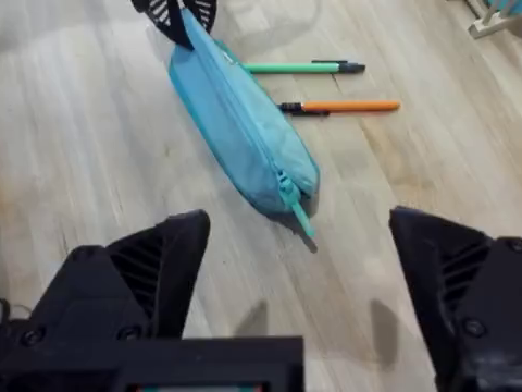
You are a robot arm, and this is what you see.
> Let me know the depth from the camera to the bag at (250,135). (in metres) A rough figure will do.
Estimated at 0.35 metres.
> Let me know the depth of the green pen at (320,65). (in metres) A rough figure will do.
Estimated at 0.47 metres.
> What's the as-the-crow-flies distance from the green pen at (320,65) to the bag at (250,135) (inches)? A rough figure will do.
It comes to 7 inches.
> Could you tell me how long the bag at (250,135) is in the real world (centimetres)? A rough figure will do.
About 22 centimetres, I think.
